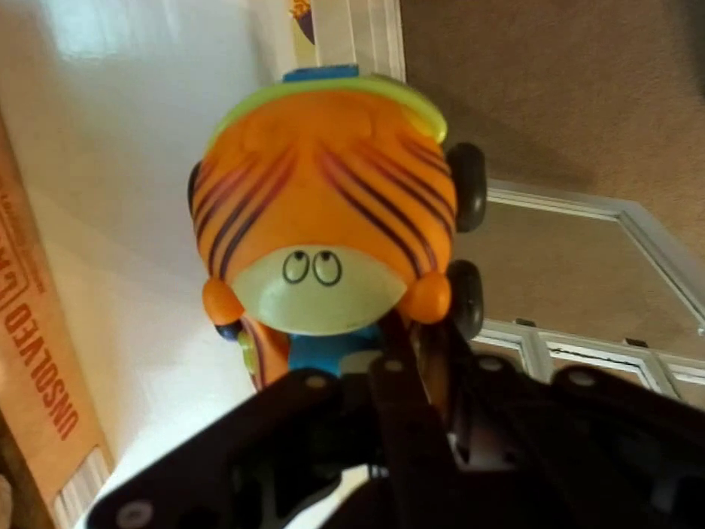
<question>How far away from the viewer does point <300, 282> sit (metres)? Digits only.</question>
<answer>0.142</answer>
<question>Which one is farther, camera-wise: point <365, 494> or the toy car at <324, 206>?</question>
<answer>toy car at <324, 206></answer>
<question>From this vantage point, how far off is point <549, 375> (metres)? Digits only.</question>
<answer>0.591</answer>
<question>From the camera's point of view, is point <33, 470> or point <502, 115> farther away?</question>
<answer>point <502, 115></answer>
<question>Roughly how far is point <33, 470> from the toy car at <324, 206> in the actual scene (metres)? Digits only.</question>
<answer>0.189</answer>
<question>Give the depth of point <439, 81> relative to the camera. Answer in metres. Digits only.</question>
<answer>1.193</answer>
